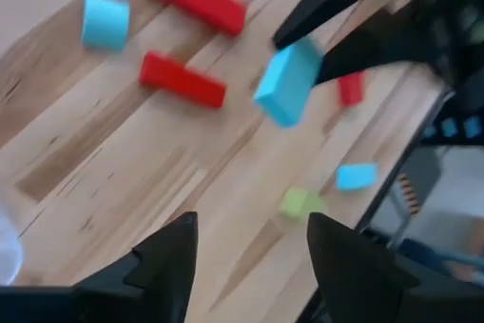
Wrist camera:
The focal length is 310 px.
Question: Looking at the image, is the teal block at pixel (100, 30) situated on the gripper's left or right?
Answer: Left.

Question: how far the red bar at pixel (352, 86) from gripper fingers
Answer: ~33.0 cm.

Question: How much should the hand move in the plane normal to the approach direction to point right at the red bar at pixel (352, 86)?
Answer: 14.0 cm right / 2.8 cm up.

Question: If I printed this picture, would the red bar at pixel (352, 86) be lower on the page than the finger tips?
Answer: No.

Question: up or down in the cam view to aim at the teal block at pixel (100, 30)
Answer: Up.

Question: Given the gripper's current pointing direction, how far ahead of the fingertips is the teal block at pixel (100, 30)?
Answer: ~15.0 cm.

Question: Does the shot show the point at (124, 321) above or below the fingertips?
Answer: Below.

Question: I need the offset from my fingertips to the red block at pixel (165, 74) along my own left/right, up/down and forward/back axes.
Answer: 6.4 cm left / 4.6 cm up / 16.9 cm forward.

